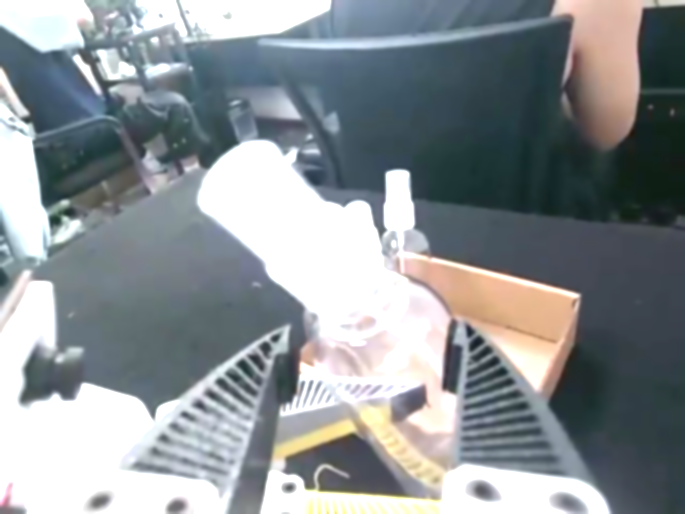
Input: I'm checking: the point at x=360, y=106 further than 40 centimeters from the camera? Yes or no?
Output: Yes.
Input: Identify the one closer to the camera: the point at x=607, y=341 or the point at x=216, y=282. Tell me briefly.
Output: It's the point at x=607, y=341.
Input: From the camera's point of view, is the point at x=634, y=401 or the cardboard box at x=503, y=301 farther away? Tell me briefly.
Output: The cardboard box at x=503, y=301, it's more distant.
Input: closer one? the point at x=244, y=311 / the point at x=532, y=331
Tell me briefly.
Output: The point at x=532, y=331 is nearer the lens.
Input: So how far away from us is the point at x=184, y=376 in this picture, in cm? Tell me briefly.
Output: It's roughly 45.2 centimeters from the lens.
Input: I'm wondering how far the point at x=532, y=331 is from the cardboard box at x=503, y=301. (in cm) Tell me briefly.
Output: Around 3.5 centimeters.
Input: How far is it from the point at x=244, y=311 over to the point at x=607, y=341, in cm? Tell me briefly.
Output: It comes to 33.9 centimeters.
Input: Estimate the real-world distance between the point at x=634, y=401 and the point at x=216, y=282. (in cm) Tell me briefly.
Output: Just about 42.0 centimeters.
